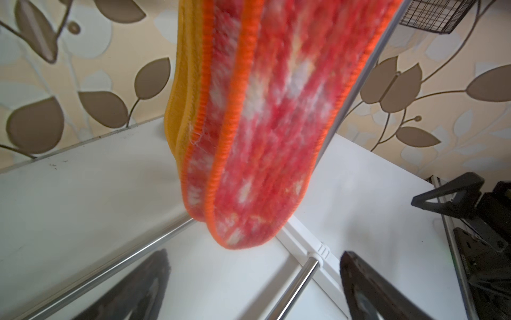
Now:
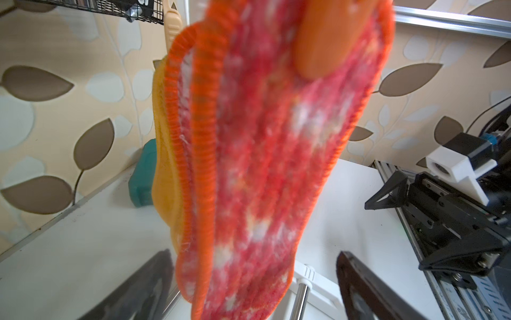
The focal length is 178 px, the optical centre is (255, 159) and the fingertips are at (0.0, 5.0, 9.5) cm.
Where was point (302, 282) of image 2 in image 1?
[313, 256]
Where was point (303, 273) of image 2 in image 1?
[317, 248]
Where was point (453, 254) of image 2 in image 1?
out of view
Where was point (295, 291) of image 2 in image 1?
[303, 264]
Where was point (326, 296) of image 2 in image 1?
[335, 280]
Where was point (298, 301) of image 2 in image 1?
[304, 271]
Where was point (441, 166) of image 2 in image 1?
out of view
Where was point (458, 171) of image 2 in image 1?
out of view
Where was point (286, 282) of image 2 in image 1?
[298, 195]
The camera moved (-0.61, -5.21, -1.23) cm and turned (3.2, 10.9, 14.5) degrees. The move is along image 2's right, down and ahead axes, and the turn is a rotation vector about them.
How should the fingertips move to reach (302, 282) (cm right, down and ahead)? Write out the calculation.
In image 1: (313, 256)
Lens distortion: small, but non-square pixels can throw off triangulation
Depth ≈ 27.8 cm
Right of the camera ≈ 7.3 cm
Down from the camera ≈ 17.9 cm
From the fingertips = (right, down, depth) - fingertips = (7.3, 17.9, 27.8) - (0.0, 5.0, 9.5) = (7.3, 12.9, 18.3) cm
Between the fingers? no
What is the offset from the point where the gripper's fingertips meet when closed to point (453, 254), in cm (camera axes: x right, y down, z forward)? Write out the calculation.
In image 1: out of view, so can't triangulate
Depth ≈ 21.2 cm
Right of the camera ≈ 23.6 cm
Down from the camera ≈ 10.6 cm
From the fingertips = (right, down, depth) - fingertips = (23.6, 10.6, 21.2) - (0.0, 5.0, 9.5) = (23.6, 5.6, 11.7) cm
Between the fingers? no
